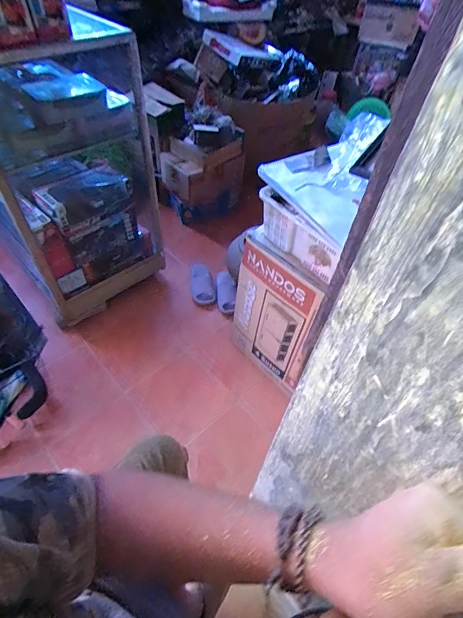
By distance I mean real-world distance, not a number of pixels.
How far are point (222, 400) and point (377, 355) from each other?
117.1 centimetres

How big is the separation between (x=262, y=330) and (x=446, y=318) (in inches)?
42.44

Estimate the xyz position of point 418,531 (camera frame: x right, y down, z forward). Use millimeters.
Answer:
(93, 111, 174)

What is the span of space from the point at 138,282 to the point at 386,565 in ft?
4.99

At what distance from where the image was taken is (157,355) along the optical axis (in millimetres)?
1516

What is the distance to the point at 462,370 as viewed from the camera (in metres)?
0.18

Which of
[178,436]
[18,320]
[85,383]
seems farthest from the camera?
[18,320]

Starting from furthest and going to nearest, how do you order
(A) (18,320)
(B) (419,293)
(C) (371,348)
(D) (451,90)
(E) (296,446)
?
(A) (18,320) → (E) (296,446) → (C) (371,348) → (B) (419,293) → (D) (451,90)

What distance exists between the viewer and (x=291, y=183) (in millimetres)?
997

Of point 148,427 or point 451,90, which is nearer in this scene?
point 451,90

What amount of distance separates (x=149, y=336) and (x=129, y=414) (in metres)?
0.37

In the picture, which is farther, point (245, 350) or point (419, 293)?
point (245, 350)

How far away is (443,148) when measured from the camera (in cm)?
13.5

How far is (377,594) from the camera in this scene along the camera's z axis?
0.17 metres

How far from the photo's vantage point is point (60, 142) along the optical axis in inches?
48.66

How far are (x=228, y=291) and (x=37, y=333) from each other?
0.87 meters

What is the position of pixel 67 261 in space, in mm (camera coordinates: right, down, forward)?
(-640, -185, 1361)

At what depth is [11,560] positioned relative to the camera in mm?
221

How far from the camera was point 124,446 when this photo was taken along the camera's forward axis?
1268 mm

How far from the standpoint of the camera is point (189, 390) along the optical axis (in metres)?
1.41

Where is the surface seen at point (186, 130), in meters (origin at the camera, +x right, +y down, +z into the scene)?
(-0.230, -0.919, 1.789)

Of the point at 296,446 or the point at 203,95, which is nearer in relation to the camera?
the point at 296,446

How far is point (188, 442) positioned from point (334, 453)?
3.378ft
